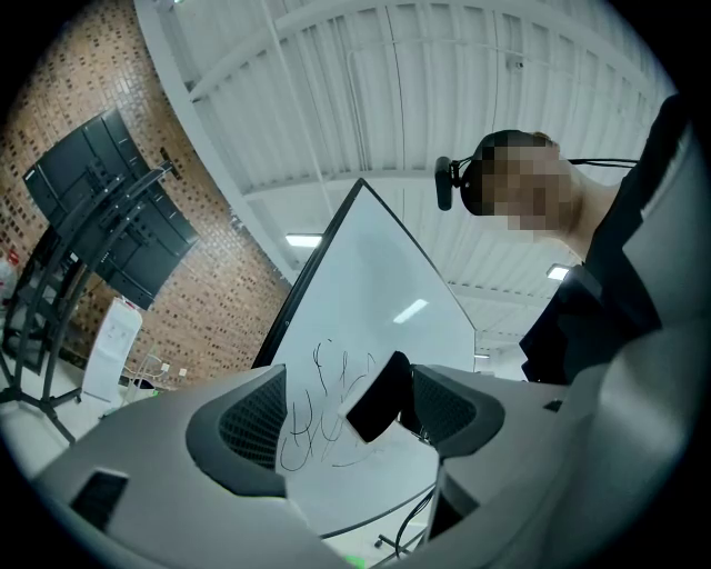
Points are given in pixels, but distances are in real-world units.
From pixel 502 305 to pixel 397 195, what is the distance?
8.352ft

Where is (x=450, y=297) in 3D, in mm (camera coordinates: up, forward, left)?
(-70, 756, -477)

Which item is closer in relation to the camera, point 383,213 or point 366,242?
point 366,242

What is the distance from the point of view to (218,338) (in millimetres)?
1877

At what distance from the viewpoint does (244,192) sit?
1.99 m

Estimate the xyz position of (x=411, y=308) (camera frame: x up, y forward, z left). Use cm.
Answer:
(-7.5, 47.4, -17.0)

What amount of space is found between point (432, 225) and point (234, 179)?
268.9cm

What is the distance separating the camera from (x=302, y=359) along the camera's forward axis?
0.772 feet

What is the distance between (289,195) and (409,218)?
1.46 metres

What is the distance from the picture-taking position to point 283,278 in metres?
3.09

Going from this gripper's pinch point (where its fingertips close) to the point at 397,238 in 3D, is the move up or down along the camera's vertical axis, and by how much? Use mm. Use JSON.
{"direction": "up", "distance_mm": 196}

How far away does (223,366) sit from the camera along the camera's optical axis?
1.95 meters

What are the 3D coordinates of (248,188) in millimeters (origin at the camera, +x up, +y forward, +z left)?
(1390, 2024, 1542)

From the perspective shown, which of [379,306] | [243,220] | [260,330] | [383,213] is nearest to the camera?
[379,306]

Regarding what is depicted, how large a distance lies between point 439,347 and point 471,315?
3.38 metres

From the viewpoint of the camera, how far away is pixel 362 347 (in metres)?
0.32

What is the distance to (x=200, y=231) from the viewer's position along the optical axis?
4.931ft

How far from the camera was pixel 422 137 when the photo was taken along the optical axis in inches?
42.92

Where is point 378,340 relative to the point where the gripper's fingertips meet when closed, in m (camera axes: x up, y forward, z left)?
(-0.072, 0.241, -0.045)

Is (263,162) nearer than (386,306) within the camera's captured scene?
No

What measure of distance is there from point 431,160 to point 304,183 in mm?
1295

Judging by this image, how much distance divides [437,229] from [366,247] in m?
1.82

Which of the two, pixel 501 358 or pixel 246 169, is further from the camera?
pixel 501 358

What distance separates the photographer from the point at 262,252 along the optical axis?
251.7 centimetres

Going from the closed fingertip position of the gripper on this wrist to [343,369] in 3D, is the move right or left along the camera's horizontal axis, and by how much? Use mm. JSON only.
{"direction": "left", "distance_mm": 25}

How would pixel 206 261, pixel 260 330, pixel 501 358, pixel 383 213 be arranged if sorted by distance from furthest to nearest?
1. pixel 501 358
2. pixel 260 330
3. pixel 206 261
4. pixel 383 213

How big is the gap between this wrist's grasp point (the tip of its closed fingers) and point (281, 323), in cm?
16.2
